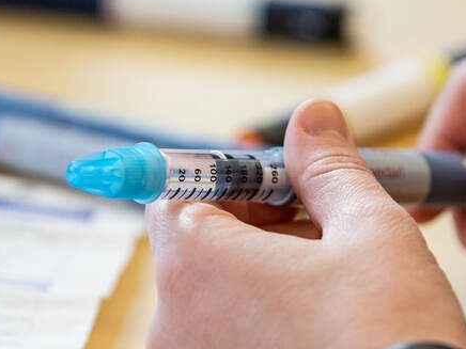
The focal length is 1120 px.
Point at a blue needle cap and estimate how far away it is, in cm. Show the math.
Position in the image: (121, 173)
Opposite edges: (66, 174), (166, 172)
Size in the image = sqrt((166 - 66)^2 + (174 - 172)^2) = 100 px
Actual size ≈ 2.9 cm
Depth = focal length * actual size / size in the image = 1120 * 2.9 / 100 = 32.5 cm
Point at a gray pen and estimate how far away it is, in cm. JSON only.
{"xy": [272, 175], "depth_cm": 36.8}
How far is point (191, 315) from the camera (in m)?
0.339
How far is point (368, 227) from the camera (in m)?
0.333
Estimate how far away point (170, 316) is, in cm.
34.5
